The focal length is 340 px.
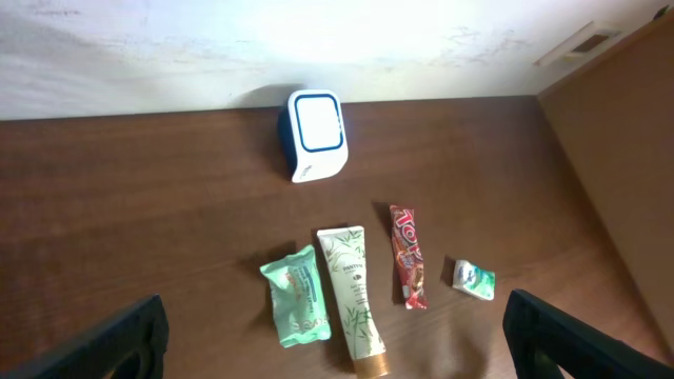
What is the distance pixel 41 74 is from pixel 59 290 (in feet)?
0.777

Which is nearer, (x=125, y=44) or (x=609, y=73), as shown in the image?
(x=125, y=44)

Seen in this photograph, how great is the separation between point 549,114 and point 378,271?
776mm

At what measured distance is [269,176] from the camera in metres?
0.534

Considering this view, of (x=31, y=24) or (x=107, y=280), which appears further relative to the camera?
(x=107, y=280)

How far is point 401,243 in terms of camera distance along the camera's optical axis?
580mm

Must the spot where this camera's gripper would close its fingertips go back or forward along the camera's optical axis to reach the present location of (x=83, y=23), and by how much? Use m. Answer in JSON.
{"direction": "forward", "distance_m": 0.234}

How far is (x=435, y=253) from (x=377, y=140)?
23.7 cm

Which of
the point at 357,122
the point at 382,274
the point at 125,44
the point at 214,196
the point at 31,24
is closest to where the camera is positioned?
the point at 31,24

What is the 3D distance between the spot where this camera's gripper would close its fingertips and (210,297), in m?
0.392

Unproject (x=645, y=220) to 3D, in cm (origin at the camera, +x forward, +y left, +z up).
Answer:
(83.8, -76.0, -7.5)

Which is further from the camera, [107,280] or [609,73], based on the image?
[609,73]

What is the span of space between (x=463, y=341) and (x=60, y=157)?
655mm

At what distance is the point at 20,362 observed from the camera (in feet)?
1.119

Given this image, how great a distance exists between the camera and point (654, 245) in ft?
2.734

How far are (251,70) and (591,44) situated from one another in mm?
796

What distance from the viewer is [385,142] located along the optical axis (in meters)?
0.668

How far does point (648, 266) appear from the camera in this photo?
85.1 cm

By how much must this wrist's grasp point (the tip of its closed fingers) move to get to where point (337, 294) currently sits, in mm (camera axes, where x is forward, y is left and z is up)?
(402, 0, -117)

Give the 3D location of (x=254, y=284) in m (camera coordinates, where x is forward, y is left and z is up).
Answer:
(0.466, 0.115, -0.129)

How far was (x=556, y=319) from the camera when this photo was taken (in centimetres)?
7.6

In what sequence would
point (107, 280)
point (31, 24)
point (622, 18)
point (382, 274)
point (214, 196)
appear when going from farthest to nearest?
point (622, 18)
point (382, 274)
point (214, 196)
point (107, 280)
point (31, 24)

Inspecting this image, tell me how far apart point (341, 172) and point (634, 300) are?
32.87 inches

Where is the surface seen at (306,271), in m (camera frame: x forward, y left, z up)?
(0.463, 0.042, -0.109)

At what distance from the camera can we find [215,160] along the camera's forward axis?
0.505 meters

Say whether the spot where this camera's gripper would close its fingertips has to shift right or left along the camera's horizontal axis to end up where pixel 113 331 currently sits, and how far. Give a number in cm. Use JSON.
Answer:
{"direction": "left", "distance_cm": 4.8}

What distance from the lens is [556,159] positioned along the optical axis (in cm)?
92.7
